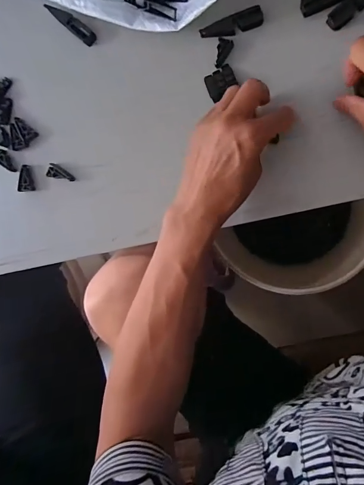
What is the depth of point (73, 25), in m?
0.365
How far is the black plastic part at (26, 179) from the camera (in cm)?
37.1
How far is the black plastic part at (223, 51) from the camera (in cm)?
35.1
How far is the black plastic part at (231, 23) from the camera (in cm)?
34.7
